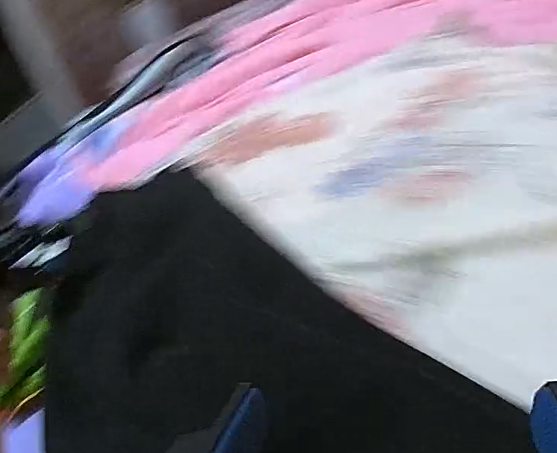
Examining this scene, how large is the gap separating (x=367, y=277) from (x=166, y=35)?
418.8 cm

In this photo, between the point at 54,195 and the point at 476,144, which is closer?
the point at 476,144

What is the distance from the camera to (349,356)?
227 millimetres

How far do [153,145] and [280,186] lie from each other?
44.3 cm

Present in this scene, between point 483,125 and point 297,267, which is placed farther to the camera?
point 483,125

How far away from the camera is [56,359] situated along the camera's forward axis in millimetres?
327

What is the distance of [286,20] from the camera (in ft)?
3.910

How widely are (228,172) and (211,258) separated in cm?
17.9

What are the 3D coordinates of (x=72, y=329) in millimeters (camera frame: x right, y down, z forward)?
(-172, 77, 351)

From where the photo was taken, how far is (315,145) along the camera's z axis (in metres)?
0.494

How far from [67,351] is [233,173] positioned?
0.854ft

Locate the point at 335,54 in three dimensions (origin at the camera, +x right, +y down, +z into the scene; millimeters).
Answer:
(94, -326, 843)

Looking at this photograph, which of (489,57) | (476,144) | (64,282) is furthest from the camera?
(489,57)

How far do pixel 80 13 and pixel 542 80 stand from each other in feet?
13.707

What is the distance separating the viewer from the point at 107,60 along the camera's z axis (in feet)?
12.640

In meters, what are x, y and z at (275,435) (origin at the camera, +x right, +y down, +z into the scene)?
(-0.005, 0.100, 0.212)

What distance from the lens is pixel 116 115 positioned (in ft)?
3.229

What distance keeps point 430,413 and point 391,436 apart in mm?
20

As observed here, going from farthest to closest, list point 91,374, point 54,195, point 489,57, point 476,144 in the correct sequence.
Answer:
point 54,195, point 489,57, point 476,144, point 91,374

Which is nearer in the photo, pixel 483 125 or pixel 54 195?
pixel 483 125

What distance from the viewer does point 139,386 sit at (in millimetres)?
277

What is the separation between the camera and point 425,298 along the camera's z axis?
10.14 inches

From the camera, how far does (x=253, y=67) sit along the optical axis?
3.118ft
